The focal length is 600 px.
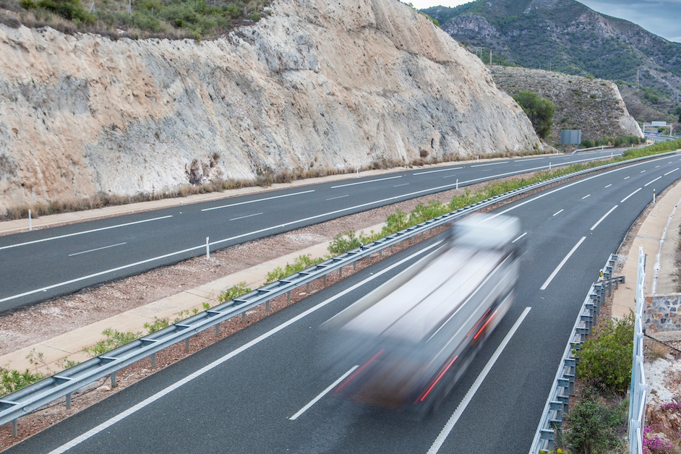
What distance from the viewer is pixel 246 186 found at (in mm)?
33987

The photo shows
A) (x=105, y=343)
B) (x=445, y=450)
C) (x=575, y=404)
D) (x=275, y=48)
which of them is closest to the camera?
(x=445, y=450)

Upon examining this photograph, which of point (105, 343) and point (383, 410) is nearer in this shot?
point (383, 410)

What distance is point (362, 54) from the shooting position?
5071cm

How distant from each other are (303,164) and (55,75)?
1619 centimetres

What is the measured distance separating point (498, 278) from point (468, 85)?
174 ft

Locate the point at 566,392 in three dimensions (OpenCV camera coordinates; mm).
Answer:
(3601, 2632, 9326)

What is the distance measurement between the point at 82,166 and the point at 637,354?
24447 mm

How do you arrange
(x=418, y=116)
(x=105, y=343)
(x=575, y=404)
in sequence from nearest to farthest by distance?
1. (x=575, y=404)
2. (x=105, y=343)
3. (x=418, y=116)

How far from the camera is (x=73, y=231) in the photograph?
2146 centimetres

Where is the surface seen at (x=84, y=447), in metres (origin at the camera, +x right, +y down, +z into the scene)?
(-3.33, 2.88, 7.85)

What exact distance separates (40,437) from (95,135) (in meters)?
22.2

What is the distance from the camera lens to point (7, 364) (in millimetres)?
10871

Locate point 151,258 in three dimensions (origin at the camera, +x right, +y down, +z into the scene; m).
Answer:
(-5.57, 0.94, 17.94)

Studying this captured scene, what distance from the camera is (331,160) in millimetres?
42293

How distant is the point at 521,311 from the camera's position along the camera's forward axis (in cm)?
1404

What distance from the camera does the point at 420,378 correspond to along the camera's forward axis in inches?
340

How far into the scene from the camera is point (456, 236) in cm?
1221

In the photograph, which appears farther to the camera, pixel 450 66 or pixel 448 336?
pixel 450 66

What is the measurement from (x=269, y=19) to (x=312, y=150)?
10705 millimetres

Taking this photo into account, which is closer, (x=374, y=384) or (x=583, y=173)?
(x=374, y=384)

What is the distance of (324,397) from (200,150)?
83.0 feet

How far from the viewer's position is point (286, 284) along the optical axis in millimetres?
14121
